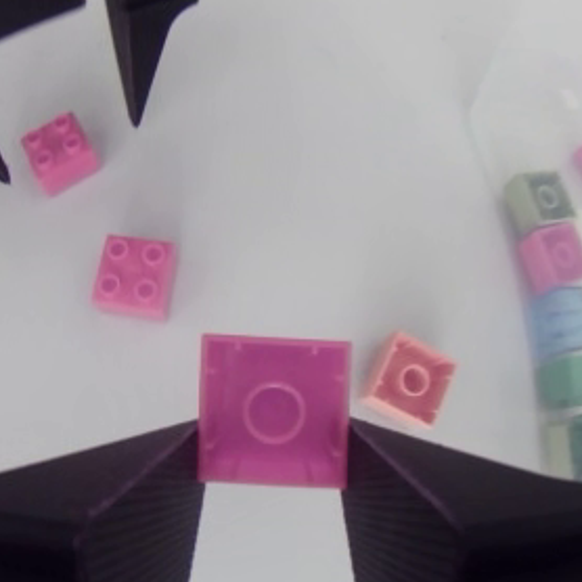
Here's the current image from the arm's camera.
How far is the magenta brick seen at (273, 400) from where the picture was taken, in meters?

0.098 m

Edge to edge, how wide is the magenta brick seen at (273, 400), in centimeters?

3.1 cm

